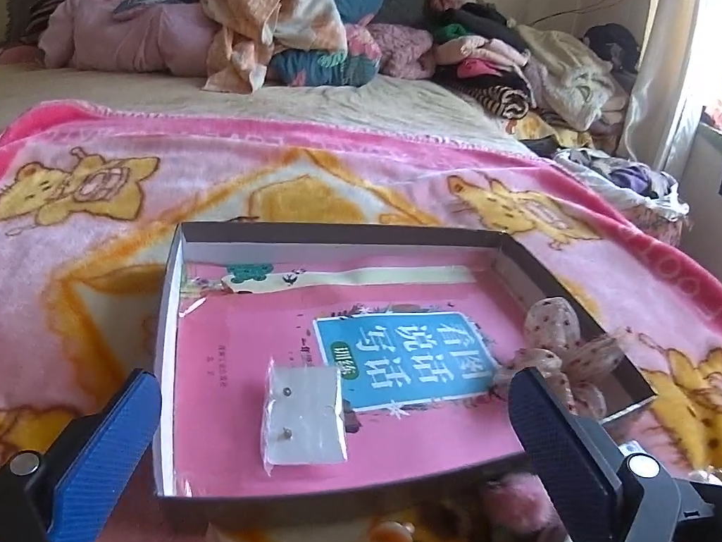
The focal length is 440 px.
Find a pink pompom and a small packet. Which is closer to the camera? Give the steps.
Pink pompom: at (518, 504), depth ≈ 16.7 cm
Small packet: at (303, 416), depth ≈ 21.9 cm
Comparison: 16.7 < 21.9
Closer to the camera: pink pompom
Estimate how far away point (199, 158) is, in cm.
52.8
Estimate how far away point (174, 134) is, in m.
0.583
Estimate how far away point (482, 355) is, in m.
0.296
